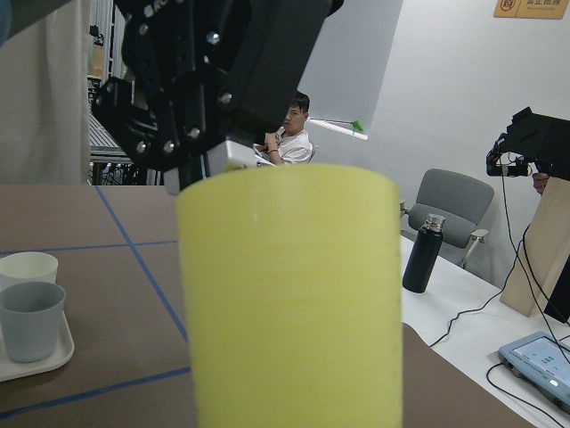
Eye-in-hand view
Query: Locate any cup with one point. If it isn't there, say not visible.
Result: column 294, row 294
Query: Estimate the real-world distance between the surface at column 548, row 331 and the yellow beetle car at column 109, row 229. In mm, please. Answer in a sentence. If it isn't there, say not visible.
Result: not visible
Query: From the viewpoint of this shot, is the surface at column 25, row 362 under 400mm away? (yes/no)
Result: no
Query: Tell me how far into the scene the surface at column 481, row 312 sits, measured from the camera. In mm, please. Answer in a sentence.
Result: In camera coordinates, the surface at column 481, row 312 has a depth of 1155mm.
